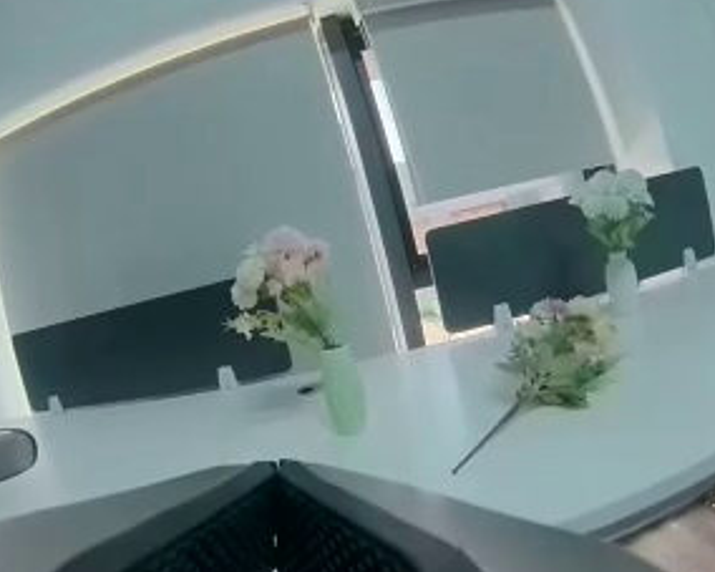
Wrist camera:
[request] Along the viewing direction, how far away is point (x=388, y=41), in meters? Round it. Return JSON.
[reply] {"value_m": 1.03}
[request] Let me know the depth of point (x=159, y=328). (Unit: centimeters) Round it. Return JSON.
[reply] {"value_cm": 82}
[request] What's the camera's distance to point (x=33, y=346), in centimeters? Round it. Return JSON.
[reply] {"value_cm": 81}
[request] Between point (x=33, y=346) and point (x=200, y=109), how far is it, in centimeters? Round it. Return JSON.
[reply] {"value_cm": 82}
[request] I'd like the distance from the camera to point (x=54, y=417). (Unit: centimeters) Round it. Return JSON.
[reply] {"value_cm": 80}
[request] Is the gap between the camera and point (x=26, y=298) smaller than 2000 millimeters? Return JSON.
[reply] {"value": true}
